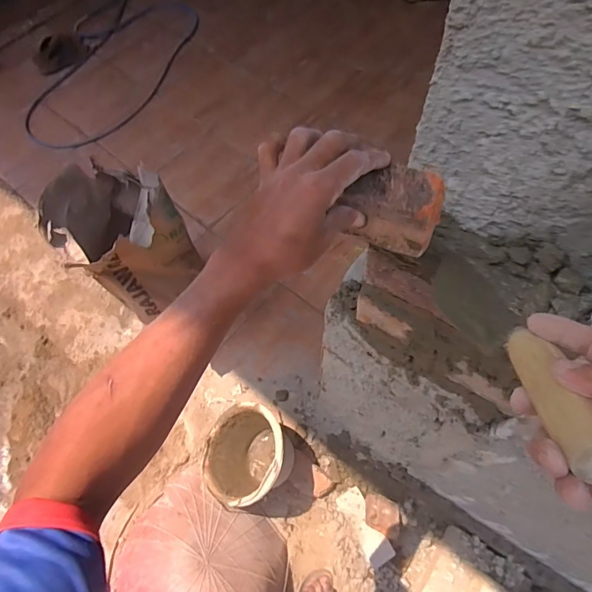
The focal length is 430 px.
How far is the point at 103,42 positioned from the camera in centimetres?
206.4

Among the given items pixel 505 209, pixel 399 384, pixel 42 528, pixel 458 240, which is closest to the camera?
pixel 42 528

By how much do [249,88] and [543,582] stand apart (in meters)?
2.015

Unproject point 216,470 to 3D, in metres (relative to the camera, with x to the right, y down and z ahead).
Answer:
(-0.215, 0.469, 1.153)

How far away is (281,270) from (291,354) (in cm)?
113.3

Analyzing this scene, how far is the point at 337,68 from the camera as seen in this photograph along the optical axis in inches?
79.56

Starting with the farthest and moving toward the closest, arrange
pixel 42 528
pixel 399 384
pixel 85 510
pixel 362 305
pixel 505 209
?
1. pixel 399 384
2. pixel 362 305
3. pixel 505 209
4. pixel 85 510
5. pixel 42 528

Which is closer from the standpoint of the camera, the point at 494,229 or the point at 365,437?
the point at 494,229

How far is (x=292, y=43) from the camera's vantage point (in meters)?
2.019

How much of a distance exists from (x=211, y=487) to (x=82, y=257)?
0.665 m

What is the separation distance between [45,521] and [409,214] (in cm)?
34.1

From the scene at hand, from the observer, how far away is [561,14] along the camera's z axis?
282mm

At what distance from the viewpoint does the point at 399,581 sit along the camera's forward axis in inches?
46.02

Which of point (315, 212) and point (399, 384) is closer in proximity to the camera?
point (315, 212)

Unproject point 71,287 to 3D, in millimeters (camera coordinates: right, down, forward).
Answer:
(-838, -33, 1597)

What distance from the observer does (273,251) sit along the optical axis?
12.66 inches

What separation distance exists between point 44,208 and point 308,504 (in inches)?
41.35

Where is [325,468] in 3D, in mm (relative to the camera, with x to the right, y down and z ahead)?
(87, 509, 1264)

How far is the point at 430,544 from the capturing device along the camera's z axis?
46.47 inches

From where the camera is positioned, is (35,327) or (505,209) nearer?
(505,209)

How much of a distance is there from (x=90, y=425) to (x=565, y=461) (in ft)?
0.990

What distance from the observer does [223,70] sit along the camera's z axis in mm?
1953

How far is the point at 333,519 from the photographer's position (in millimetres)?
1234
